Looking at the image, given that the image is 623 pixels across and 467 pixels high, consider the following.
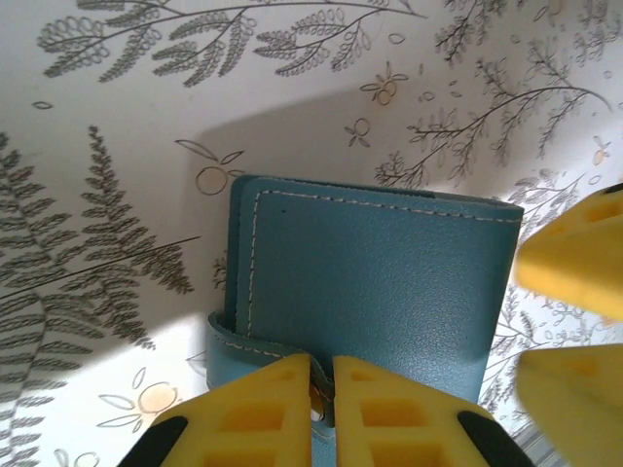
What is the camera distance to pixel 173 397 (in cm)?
11.5

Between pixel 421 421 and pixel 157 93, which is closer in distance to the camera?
pixel 421 421

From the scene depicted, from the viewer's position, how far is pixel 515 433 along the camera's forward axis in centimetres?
23.6

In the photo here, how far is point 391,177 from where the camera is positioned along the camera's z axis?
0.136 metres

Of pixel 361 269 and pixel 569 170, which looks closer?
pixel 361 269

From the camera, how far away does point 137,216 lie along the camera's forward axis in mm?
98

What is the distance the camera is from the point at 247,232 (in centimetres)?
9.3

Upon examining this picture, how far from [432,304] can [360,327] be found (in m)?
0.018

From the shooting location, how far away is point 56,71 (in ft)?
0.270

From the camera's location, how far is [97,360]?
10.2 centimetres

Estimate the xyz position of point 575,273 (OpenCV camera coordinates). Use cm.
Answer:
(8.2, 1.3, 11.8)

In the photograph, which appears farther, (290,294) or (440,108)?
(440,108)

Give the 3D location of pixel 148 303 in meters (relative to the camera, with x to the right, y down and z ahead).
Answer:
(-0.046, 0.019, 0.104)

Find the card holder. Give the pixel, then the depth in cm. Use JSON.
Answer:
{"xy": [375, 282], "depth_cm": 8.9}

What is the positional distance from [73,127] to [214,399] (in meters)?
0.068

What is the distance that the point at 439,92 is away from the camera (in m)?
0.137

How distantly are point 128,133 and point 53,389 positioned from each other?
0.227ft

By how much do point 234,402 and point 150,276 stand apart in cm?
4.9
